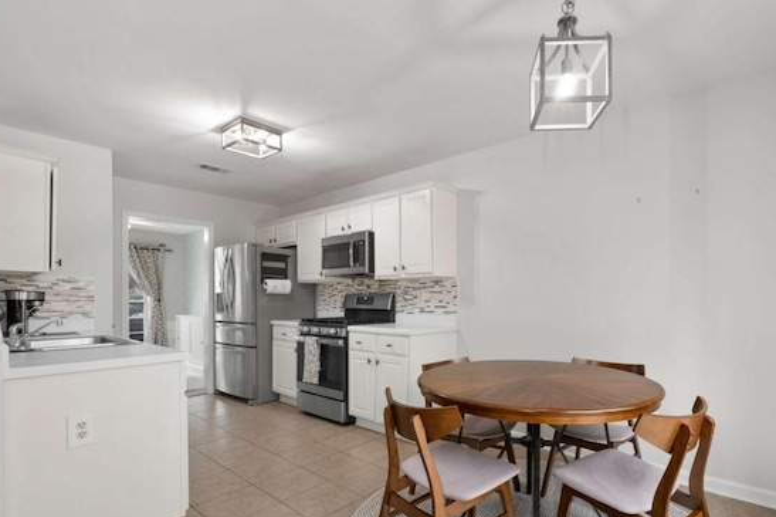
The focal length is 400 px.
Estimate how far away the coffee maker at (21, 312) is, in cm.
258.0
